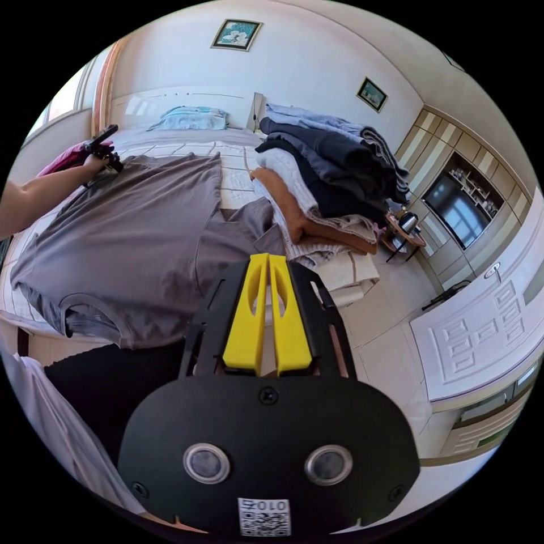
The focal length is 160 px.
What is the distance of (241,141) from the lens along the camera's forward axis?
93.9 centimetres

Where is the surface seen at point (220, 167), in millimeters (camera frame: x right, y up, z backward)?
(-203, 436, -531)

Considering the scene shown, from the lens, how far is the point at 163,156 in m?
0.534

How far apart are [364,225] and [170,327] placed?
19.73 inches

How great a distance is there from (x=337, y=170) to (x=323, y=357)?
0.258 metres

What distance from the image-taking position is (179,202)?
0.349 metres

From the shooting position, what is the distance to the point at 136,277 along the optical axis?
8.98 inches

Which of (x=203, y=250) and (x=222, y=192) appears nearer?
(x=203, y=250)

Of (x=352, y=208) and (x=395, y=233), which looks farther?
(x=395, y=233)

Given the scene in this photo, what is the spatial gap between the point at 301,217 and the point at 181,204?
30.3 cm

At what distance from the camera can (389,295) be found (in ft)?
4.695

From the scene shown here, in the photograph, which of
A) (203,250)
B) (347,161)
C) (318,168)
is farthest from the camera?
(203,250)

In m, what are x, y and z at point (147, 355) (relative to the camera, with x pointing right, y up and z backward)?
(-0.222, -0.140, -0.211)

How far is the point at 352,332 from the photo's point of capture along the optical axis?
1.050m

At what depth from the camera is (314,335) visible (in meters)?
0.068

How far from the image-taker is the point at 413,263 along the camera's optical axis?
85.84 inches

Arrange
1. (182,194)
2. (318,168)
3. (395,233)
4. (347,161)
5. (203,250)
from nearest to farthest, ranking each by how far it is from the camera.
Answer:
1. (347,161)
2. (318,168)
3. (203,250)
4. (182,194)
5. (395,233)

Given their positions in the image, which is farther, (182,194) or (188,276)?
(182,194)

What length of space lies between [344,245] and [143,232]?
1.485 ft

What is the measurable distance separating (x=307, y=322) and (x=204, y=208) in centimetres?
37.5

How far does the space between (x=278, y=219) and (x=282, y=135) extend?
8.04 inches

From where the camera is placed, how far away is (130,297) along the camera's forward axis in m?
0.219

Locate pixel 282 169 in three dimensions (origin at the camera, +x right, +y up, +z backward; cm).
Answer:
(2.4, 23.0, -29.6)
